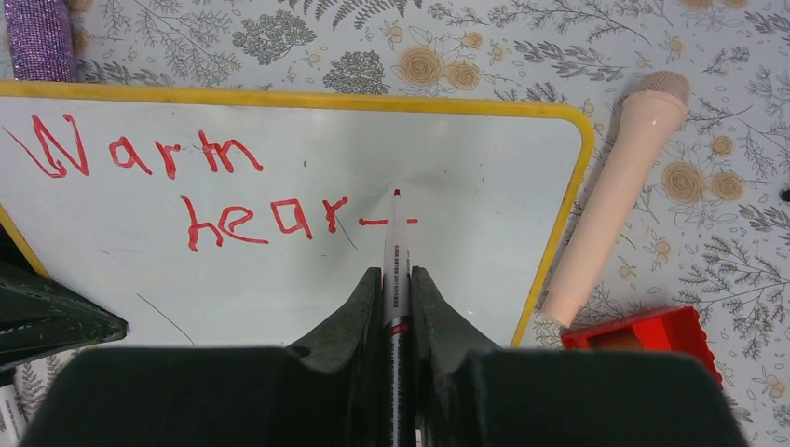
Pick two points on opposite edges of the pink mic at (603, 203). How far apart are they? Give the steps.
Actual size ~ 22.9 cm
Endpoints: (544, 313), (675, 73)
Size in pixels = sqrt((675 - 544)**2 + (313 - 73)**2) = 273 px
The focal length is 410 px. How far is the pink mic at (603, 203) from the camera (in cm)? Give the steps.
Depth = focal length * actual size / size in pixels = 410 * 22.9 / 273 = 34.4 cm
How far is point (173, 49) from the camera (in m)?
0.365
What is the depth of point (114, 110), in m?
0.174
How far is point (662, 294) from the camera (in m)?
0.347
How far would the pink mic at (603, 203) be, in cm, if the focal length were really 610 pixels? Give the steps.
Depth = focal length * actual size / size in pixels = 610 * 22.9 / 273 = 51.2 cm
